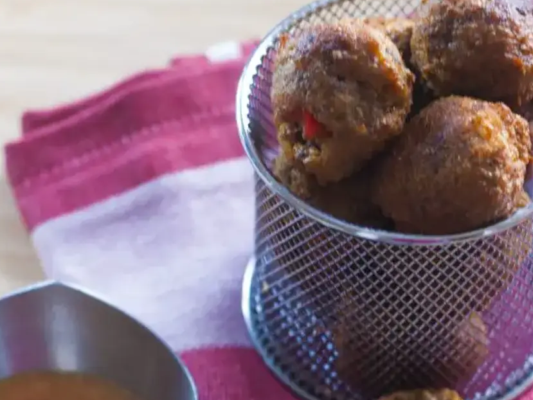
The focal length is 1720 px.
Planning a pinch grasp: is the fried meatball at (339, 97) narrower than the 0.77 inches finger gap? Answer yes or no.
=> no
